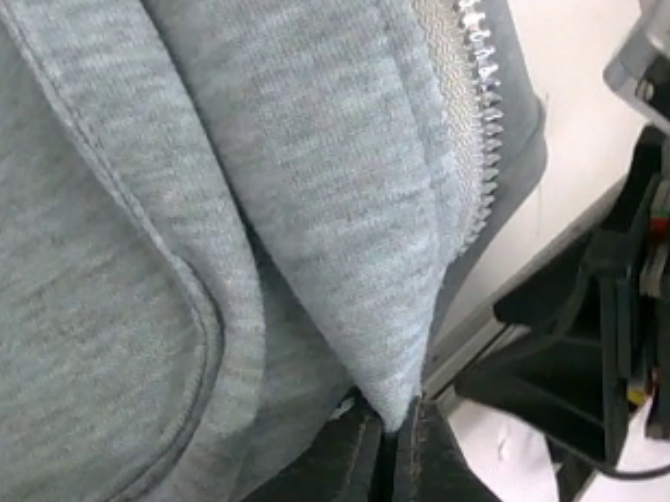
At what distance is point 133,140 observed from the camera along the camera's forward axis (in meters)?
0.13

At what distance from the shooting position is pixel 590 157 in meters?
0.60

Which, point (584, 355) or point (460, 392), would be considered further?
point (460, 392)

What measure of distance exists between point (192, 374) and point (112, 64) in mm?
49

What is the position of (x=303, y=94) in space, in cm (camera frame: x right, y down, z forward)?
(-0.4, -2.3, 13.2)

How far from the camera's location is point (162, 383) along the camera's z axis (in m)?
0.14

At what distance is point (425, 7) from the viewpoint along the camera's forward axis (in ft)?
0.45

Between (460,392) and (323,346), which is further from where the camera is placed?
(460,392)

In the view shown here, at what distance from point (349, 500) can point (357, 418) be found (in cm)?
3.3

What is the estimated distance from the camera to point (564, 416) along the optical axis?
33.1cm

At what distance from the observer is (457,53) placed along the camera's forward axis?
0.456 ft

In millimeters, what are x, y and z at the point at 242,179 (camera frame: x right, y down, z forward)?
(-14, -11, 136)

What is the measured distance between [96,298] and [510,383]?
0.24m

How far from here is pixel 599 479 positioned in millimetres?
549

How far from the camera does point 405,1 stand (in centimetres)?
13.5

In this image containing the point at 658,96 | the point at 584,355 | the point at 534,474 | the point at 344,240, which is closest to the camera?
the point at 344,240

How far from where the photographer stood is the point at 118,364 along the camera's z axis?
0.14m

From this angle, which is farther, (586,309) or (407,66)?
(586,309)

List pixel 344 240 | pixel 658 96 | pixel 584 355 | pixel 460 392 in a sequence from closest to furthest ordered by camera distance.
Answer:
pixel 344 240
pixel 658 96
pixel 584 355
pixel 460 392

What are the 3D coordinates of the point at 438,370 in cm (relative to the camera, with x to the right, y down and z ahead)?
(5.2, 6.0, 42.5)

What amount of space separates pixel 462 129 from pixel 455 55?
1.2 centimetres

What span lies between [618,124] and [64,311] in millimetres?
583
